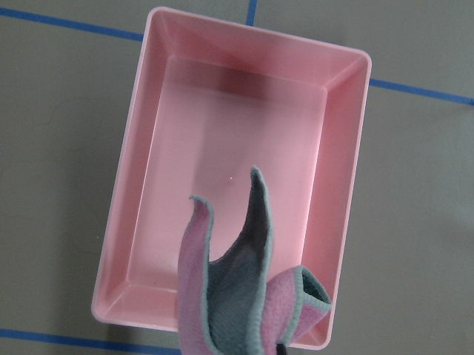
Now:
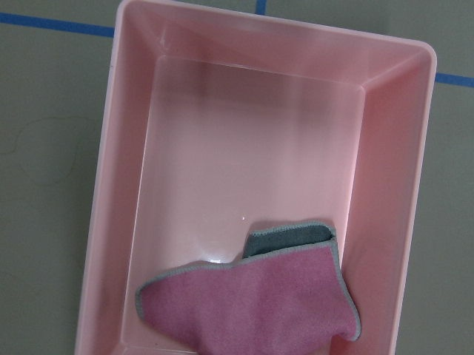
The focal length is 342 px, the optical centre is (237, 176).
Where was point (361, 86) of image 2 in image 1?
[323, 87]
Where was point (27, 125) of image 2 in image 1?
[63, 103]
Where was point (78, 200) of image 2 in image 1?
[99, 165]
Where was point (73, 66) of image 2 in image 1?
[102, 60]
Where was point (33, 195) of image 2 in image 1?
[63, 159]
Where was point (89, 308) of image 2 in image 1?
[112, 232]
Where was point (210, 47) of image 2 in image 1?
[211, 50]
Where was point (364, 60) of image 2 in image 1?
[323, 65]
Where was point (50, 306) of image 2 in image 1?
[70, 250]
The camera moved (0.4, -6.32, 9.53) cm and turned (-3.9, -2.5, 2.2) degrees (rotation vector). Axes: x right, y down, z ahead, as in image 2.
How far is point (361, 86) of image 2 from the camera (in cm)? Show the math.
Same point in image 1: (323, 87)
Lens distortion: small
Corrected for the turn = (323, 87) rotated by (3.9, 2.5, -2.2) degrees = (337, 57)
Shift in y = 57 − 86 = -29 px
Pixels from centre = 57 − 176 = -119 px
Depth = (focal length × move down − pixels from centre × move ahead) / shift = (342 × (-6.32) − (-119) × 9.53) / (-29) = (-2161.44 − (-1134.07)) / (-29) = -1027.37 / (-29) = 35.4 cm
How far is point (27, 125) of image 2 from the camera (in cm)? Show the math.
Same point in image 1: (63, 103)
Lens distortion: small
Corrected for the turn = (63, 103) rotated by (3.9, 2.5, -2.2) degrees = (76, 87)
Shift in x = 76 − 27 = 49 px
Pixels from centre = 76 − 237 = -161 px
Depth = (focal length × move right − pixels from centre × move ahead) / shift = (342 × 0.4 − (-161) × 9.53) / 49 = (136.8 − (-1534.33)) / 49 = 1671.13 / 49 = 34.1 cm
